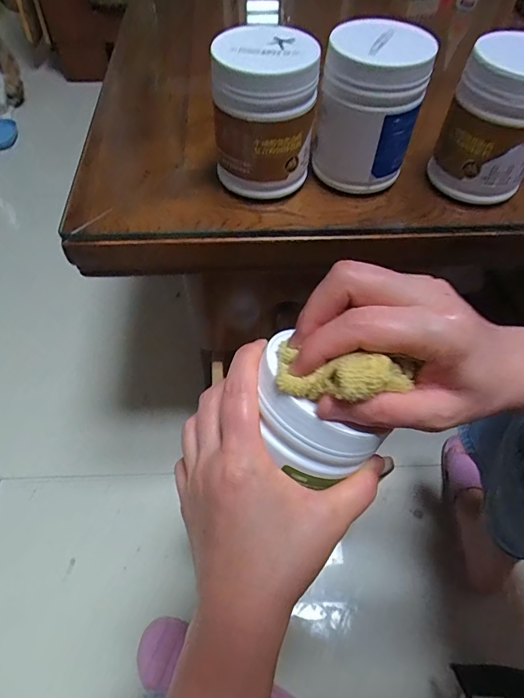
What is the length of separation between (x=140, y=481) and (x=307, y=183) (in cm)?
57.2

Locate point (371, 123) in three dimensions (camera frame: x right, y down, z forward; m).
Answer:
(0.091, -0.186, 0.357)

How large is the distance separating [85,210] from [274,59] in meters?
0.21

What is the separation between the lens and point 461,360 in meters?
0.20

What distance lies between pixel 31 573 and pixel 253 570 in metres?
0.65

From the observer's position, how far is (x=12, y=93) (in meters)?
1.34

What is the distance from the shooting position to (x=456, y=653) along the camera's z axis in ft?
2.04

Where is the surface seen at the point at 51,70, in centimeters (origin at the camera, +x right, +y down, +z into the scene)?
(-74.9, -99.3, 154.1)

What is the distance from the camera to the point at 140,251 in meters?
0.40

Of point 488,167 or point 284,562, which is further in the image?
point 488,167

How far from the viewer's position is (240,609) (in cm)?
20.5

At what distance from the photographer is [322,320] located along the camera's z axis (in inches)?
8.66

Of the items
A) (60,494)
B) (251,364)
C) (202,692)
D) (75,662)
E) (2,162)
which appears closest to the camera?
(202,692)

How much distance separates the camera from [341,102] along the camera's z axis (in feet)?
1.16

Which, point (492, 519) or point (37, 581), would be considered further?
point (37, 581)

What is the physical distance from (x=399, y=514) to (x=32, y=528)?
2.040 feet

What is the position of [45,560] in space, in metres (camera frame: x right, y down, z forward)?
(-0.348, 0.340, 0.697)

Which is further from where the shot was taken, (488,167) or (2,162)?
(2,162)

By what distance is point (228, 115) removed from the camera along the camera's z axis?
356 millimetres

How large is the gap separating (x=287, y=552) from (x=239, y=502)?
34mm

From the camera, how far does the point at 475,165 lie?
0.39m

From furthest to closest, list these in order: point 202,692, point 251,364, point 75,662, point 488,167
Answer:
point 75,662, point 488,167, point 251,364, point 202,692

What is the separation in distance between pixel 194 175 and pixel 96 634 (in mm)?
658
